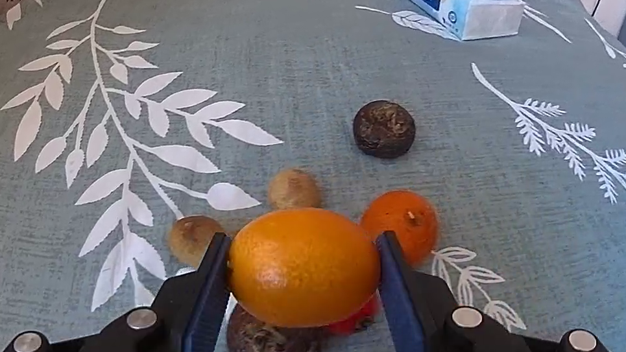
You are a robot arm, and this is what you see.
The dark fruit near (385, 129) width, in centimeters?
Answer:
3.8 cm.
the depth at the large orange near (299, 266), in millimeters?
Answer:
99 mm.
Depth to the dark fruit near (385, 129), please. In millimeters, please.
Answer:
237 mm.
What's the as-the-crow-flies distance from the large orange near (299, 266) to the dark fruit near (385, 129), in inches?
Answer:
6.0 in.
